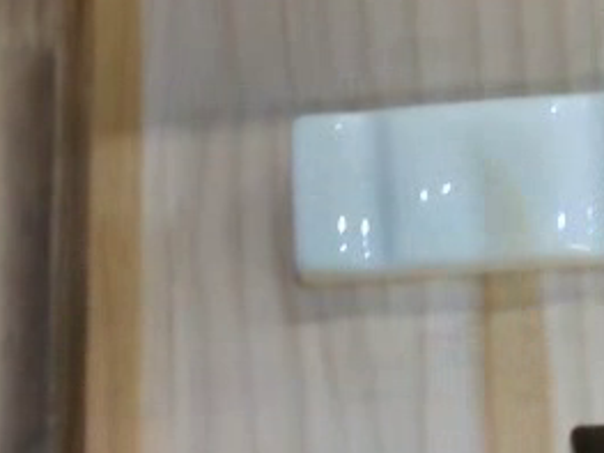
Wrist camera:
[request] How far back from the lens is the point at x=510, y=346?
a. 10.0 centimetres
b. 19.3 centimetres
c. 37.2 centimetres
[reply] c
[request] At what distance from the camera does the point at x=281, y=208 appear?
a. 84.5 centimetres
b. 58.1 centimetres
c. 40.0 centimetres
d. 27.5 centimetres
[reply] c
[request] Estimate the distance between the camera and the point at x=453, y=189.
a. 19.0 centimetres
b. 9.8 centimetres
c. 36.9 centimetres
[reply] c
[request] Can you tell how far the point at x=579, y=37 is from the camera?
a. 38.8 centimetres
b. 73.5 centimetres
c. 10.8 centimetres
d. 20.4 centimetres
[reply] a
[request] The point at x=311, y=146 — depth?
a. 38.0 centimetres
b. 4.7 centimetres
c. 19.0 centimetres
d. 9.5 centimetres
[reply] a
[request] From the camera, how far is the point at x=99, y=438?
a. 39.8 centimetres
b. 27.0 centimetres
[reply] a
